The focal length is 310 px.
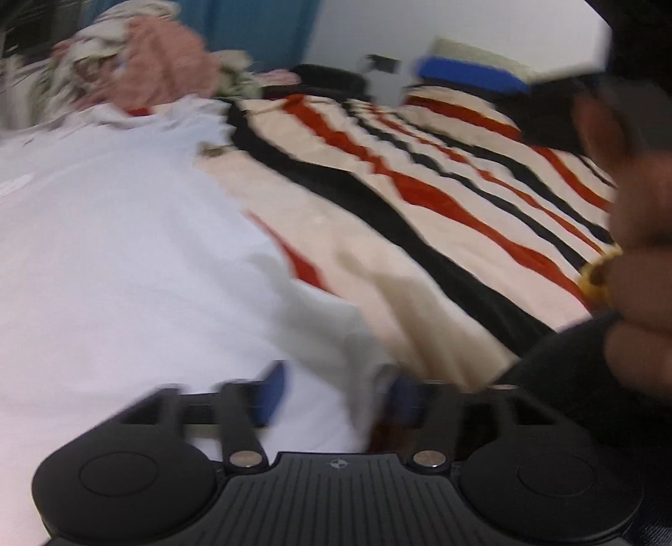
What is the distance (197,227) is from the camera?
228mm

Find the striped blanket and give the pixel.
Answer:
[420,261]

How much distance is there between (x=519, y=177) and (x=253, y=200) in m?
0.898

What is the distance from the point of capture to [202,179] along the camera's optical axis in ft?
0.975

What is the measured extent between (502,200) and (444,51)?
1104mm

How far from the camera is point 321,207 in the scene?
0.325 m

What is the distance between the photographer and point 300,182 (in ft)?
1.227

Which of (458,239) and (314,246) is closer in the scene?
(314,246)

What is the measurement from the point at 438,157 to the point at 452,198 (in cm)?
32.6

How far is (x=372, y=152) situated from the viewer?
1.882 feet

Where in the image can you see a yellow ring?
(597, 273)

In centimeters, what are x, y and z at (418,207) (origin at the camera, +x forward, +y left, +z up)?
(42.8, -11.0, 12.2)

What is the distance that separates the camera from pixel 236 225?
242mm

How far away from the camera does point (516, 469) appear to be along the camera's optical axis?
53 millimetres

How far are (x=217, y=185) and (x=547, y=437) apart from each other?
0.335 m

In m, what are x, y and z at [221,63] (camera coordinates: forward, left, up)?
(1.026, 0.524, 1.006)

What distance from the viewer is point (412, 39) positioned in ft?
4.046

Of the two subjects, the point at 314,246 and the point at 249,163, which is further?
the point at 249,163

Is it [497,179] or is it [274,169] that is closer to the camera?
[274,169]
